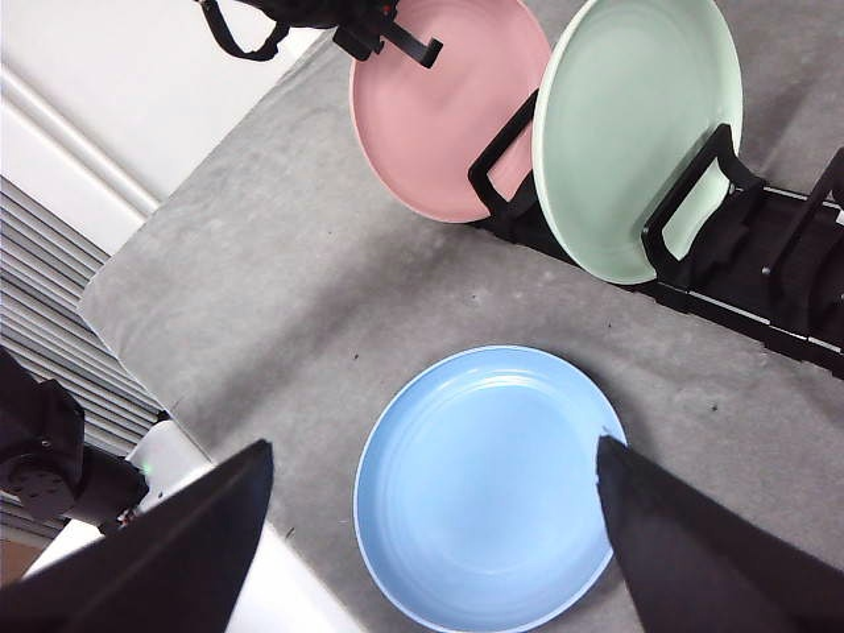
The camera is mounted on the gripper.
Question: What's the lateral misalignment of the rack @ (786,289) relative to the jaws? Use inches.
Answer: 9.1 in to the right

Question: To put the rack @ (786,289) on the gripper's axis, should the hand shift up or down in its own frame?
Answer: Down

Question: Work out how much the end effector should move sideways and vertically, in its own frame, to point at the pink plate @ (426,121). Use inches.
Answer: 0.2 in to the left / 1.6 in up

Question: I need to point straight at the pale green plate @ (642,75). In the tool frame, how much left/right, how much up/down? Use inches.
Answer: 5.6 in to the right / 3.0 in up

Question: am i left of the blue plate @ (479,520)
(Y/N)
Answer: Y

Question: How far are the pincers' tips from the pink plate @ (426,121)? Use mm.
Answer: About 446 mm

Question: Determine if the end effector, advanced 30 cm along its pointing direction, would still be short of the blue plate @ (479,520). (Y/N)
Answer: N

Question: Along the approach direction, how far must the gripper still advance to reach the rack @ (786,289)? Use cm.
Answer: About 26.5 cm

